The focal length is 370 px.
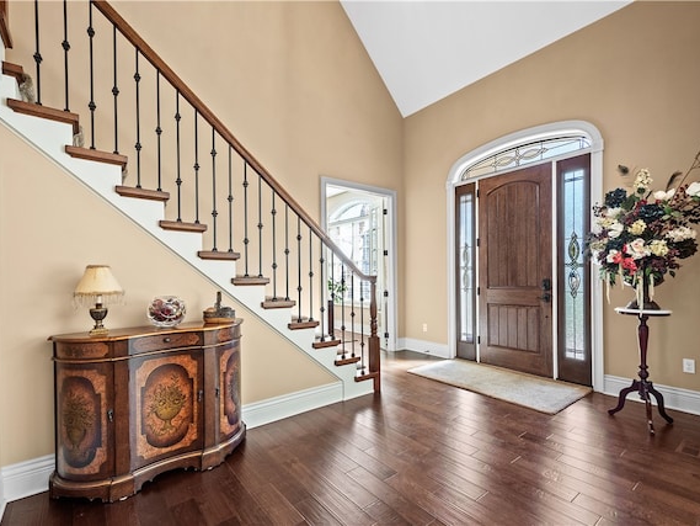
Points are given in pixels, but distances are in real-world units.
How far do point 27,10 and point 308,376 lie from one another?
12.2 ft

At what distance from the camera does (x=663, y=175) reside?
322 centimetres

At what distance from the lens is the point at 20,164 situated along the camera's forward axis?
2125 millimetres

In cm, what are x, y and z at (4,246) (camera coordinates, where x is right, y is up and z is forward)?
(-193, 9, 209)

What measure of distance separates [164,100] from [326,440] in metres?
3.41

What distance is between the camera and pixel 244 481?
2.22 m

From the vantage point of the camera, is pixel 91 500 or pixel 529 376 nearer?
pixel 91 500

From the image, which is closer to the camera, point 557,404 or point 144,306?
point 144,306

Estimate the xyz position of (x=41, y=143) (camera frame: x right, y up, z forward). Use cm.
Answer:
(-178, 69, 216)

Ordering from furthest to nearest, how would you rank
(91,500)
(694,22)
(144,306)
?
(694,22) > (144,306) > (91,500)

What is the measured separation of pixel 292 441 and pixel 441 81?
4.70 metres

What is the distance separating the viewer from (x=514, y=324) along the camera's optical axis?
436cm

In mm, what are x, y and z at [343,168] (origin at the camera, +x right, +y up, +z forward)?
(-74, 1257, 4867)

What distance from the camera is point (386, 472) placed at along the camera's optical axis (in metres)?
2.26

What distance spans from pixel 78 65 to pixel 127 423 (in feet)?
9.72

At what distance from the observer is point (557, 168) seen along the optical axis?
13.0ft

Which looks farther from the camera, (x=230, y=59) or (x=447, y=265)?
(x=447, y=265)

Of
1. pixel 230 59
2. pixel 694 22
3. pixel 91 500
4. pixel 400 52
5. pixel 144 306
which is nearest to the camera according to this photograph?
pixel 91 500

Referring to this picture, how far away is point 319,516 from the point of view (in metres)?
1.89

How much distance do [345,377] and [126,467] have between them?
186cm

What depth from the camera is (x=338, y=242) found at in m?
7.60

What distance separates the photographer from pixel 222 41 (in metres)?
3.91

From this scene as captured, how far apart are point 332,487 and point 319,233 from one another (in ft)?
6.75
